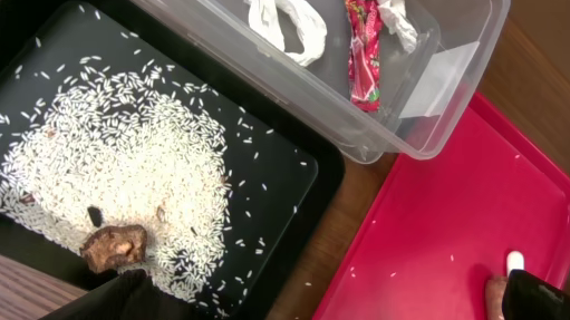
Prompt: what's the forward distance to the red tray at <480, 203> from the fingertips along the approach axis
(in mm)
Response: 292 mm in the pointing direction.

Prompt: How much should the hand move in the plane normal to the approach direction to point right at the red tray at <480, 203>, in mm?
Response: You'd move 178 mm right and 162 mm down.

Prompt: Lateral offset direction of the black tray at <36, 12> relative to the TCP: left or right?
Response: left

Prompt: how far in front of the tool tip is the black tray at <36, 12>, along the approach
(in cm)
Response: About 20.8 cm along the axis.

